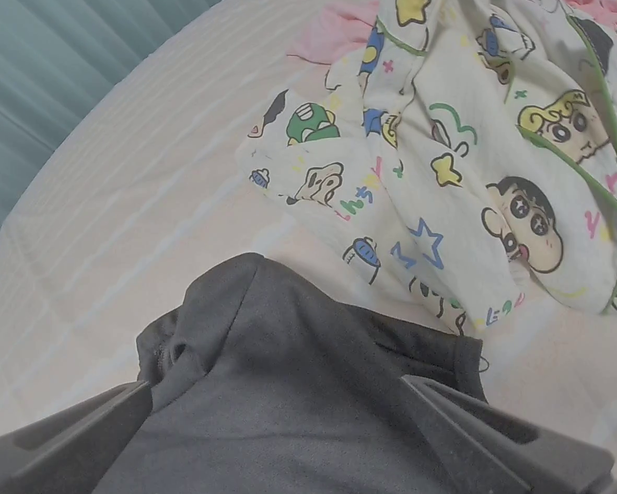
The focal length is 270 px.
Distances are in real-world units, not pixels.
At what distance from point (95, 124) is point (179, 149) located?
0.532 m

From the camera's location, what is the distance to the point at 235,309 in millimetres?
140

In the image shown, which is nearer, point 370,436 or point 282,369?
point 370,436

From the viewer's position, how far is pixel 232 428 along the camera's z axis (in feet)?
0.447

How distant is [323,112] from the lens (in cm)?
19.1

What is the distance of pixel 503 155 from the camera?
114 millimetres

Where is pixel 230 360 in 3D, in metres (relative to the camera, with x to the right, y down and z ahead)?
(-0.044, 0.066, 0.144)

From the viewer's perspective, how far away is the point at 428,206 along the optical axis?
0.460 ft

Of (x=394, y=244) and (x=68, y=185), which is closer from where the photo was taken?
(x=394, y=244)

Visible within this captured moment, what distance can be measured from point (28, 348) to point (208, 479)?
14.71 inches

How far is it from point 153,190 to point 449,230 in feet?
0.988

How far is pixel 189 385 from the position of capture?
0.146 m

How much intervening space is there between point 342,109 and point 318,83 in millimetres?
66

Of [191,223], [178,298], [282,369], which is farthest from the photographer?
[191,223]

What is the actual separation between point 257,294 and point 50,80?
1.366 meters

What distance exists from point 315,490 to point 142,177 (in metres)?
0.367

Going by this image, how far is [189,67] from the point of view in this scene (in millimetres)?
439

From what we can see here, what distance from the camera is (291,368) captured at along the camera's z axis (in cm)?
13.7

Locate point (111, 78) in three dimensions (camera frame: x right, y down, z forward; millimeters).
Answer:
(-824, -742, 861)

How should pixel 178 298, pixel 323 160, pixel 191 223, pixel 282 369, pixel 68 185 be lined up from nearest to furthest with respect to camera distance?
pixel 282 369 < pixel 323 160 < pixel 178 298 < pixel 191 223 < pixel 68 185

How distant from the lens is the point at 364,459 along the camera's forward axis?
112mm

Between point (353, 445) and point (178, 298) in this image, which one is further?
point (178, 298)

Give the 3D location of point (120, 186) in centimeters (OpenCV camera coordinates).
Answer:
(-26.6, -8.9, 32.5)
